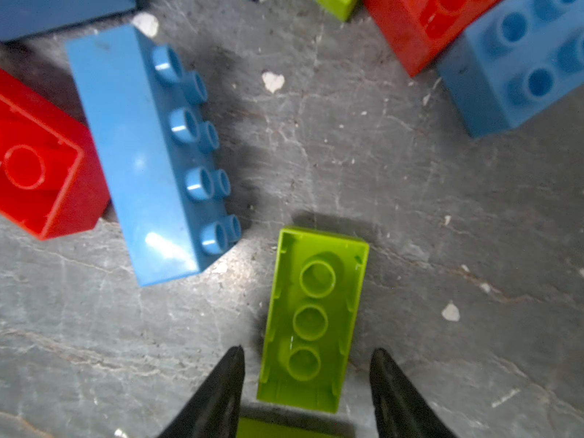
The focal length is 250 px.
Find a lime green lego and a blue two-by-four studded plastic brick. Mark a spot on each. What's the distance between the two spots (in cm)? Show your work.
Lime green lego: at (322, 260), depth ≈ 8.8 cm
Blue two-by-four studded plastic brick: at (534, 47), depth ≈ 7.2 cm
Gap across the image ≈ 8.7 cm
Depth gap = 8.8 − 7.2 = 1.6 cm
Total distance = √(gap across the image² + depth gap²) = √(8.7² + 1.6²) = 8.8 cm
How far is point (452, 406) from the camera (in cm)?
10.8
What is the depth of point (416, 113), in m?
0.093
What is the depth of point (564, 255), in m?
0.098
